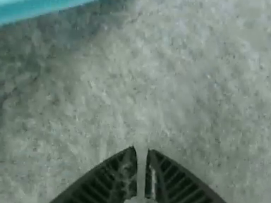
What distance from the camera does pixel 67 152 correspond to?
0.163 meters

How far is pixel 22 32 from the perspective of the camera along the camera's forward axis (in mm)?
171

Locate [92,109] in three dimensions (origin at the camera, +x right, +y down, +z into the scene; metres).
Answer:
(-0.023, 0.004, 0.173)

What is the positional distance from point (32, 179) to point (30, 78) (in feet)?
0.163

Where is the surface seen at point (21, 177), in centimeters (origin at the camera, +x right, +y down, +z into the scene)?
(-5.3, 3.5, 15.4)

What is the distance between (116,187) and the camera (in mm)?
109

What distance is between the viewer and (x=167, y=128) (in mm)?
184

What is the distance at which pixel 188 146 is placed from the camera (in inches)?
7.31

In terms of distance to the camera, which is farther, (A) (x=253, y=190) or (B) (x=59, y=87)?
(A) (x=253, y=190)

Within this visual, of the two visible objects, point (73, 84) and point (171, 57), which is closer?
point (73, 84)

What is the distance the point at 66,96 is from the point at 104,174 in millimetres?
66

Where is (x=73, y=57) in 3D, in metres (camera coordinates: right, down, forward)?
(-0.033, -0.024, 0.176)

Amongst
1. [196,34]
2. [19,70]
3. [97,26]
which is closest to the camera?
[19,70]

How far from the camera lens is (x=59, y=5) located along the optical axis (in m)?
0.151

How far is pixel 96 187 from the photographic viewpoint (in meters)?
0.109

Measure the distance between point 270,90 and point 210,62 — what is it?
5.0cm

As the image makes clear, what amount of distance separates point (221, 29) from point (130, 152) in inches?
4.95

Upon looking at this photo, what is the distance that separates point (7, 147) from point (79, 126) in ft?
0.113

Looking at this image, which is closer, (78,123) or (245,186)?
(78,123)

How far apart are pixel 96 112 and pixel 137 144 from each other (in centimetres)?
2.8

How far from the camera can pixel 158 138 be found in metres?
0.181

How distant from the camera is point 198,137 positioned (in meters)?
0.189

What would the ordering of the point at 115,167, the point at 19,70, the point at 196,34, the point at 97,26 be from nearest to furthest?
the point at 115,167 < the point at 19,70 < the point at 97,26 < the point at 196,34
